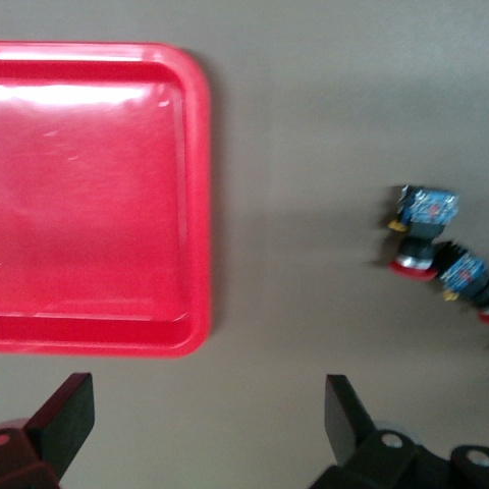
(1) From the wrist camera, does the red buttons show up left or right of the gripper?
Solution: right
(2) Looking at this frame, should the TCP go left to align with the tray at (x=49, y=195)?
Solution: Yes.
(3) By how much should the gripper move forward to bring its tips level with the red buttons in metres? Roughly is fine. Number only.
Solution: 0.16
